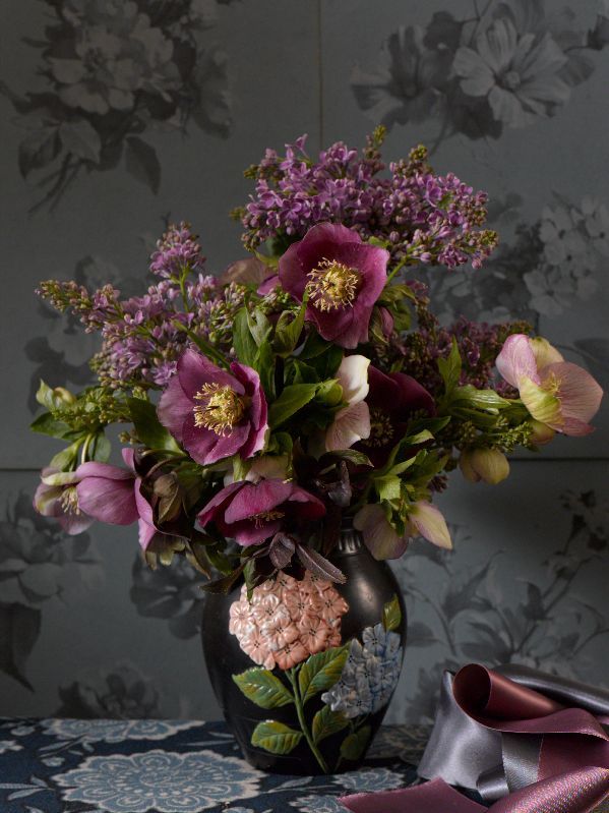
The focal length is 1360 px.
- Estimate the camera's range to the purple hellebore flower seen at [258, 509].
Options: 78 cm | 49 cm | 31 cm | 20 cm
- 78 cm
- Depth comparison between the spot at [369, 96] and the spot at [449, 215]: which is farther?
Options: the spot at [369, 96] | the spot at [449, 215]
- the spot at [369, 96]
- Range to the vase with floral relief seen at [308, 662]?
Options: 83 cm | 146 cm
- 83 cm
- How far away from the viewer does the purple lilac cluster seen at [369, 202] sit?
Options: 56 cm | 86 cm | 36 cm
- 86 cm
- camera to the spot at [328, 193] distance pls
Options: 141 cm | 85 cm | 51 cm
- 85 cm
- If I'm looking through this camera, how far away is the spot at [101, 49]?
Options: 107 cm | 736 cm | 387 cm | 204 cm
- 107 cm
